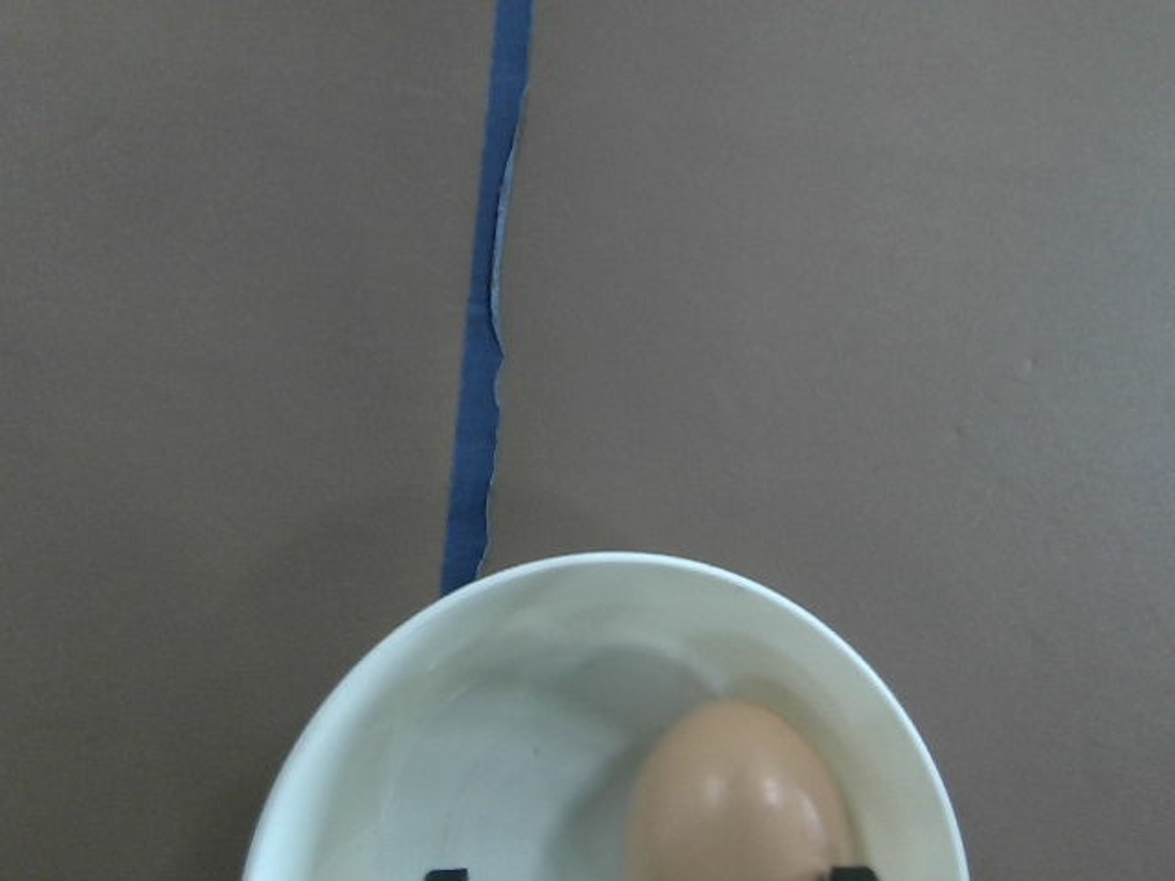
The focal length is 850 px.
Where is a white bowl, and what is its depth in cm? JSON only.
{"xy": [483, 742], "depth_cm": 18.4}
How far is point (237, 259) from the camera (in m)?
0.200
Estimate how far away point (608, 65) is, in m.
0.223
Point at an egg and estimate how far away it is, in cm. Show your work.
Location: (727, 757)
Edges: (636, 791), (836, 791)
Apparent size = 836 - 636 = 200 px
True size ≈ 4.1 cm
Distance = focal length × true size / apparent size = 850 × 4.1 / 200 = 17.4 cm
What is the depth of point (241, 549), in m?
0.188
